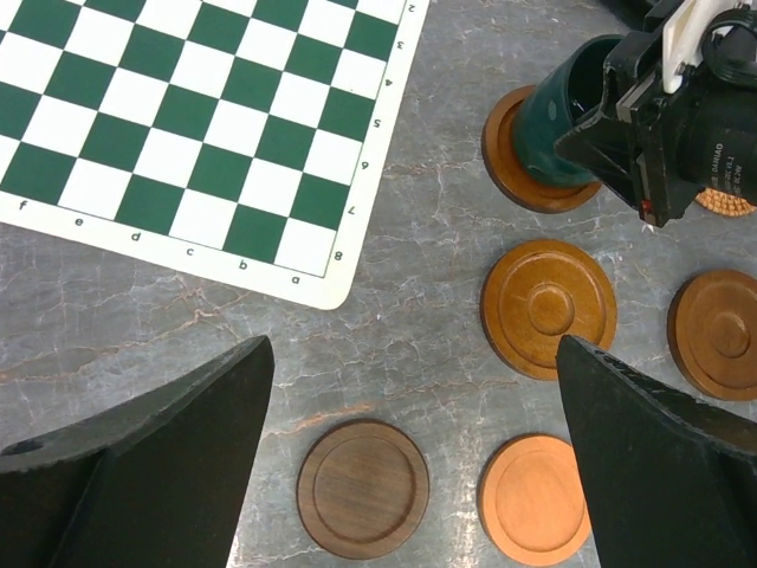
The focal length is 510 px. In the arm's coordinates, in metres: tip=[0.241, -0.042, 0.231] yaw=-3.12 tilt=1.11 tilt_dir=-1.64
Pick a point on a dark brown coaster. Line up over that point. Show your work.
Dark brown coaster: at (362, 478)
Where the gripper would land: (357, 380)
Offset right in the image ≈ 0.005 m
Offset up in the image ≈ -0.065 m
Image right, in the arm's axes = (cos(yaw), sin(yaw)) = (cos(-3.12), sin(-3.12)) = (-1.000, -0.022)
Image up, in the arm's axes = (-sin(yaw), cos(yaw)) = (0.022, -1.000)
Move = offset right * image right + offset up * image up = 0.005 * (-1.000, -0.022) + (-0.065) * (0.022, -1.000) = (-0.006, 0.065) m
Goal = tip + move = (0.241, -0.042) + (-0.006, 0.065) = (0.235, 0.023) m
Distance to move = sqrt((-0.006)^2 + 0.065^2) = 0.065 m
Lined up before moving (within 0.02 m)? 0.065 >= 0.02, so no
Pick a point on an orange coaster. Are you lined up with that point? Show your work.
Orange coaster: at (536, 521)
Where the gripper would land: (357, 380)
Offset right in the image ≈ 0.129 m
Offset up in the image ≈ -0.099 m
Image right, in the arm's axes = (cos(yaw), sin(yaw)) = (cos(-3.12), sin(-3.12)) = (-1.000, -0.022)
Image up, in the arm's axes = (-sin(yaw), cos(yaw)) = (0.022, -1.000)
Move = offset right * image right + offset up * image up = 0.129 * (-1.000, -0.022) + (-0.099) * (0.022, -1.000) = (-0.131, 0.096) m
Goal = tip + move = (0.241, -0.042) + (-0.131, 0.096) = (0.110, 0.054) m
Distance to move = sqrt((-0.131)^2 + 0.096^2) = 0.162 m
Lined up (within 0.02 m)? 0.162 >= 0.02, so no
